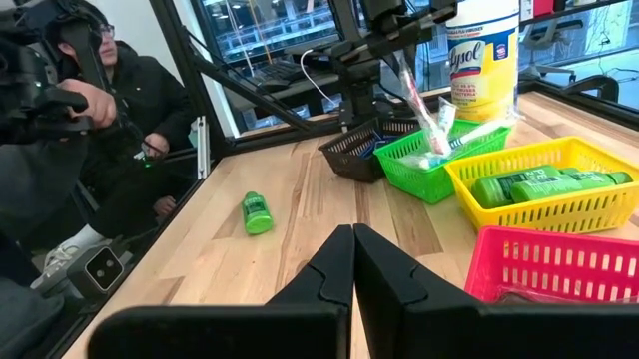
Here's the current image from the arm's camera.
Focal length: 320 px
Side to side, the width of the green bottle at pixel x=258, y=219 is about 1.4 inches.
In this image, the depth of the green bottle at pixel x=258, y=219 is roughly 17.8 inches.
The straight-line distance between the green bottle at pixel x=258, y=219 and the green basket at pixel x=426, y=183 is 9.1 inches.
